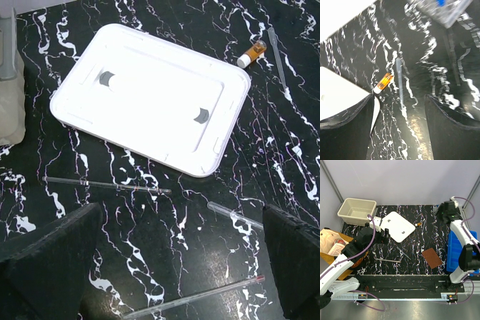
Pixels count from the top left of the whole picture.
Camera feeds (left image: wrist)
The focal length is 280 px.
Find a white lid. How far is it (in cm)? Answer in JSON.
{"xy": [151, 96], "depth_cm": 47.9}
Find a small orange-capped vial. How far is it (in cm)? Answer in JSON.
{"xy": [251, 55], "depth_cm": 51.0}
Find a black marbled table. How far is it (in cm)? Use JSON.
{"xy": [311, 129], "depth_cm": 47.7}
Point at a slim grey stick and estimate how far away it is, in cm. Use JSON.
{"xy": [277, 56], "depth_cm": 52.2}
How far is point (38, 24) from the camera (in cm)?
52.7
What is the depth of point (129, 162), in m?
0.443
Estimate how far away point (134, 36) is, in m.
0.506
